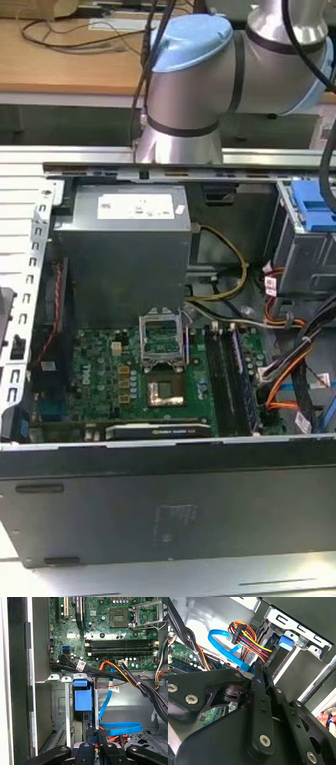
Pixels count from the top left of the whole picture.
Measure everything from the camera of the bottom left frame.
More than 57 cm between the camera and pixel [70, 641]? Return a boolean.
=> False
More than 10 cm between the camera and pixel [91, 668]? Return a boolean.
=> True
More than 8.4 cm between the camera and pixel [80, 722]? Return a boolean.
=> True
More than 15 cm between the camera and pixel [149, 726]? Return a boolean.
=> True
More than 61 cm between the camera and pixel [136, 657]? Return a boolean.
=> False
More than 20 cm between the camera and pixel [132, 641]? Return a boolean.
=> True
